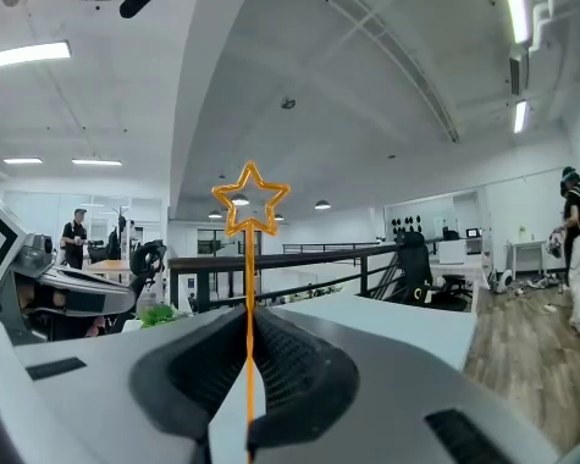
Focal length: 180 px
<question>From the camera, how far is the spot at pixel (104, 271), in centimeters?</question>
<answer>about 140.1 cm</answer>
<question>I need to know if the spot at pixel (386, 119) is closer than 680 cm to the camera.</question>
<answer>yes</answer>
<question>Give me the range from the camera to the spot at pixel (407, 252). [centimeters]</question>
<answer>about 182.1 cm</answer>
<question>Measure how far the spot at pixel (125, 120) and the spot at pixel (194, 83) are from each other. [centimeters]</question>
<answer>about 316.8 cm</answer>
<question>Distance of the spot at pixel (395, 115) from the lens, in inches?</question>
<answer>about 125.4 in</answer>
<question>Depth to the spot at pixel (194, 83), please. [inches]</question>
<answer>about 34.6 in</answer>
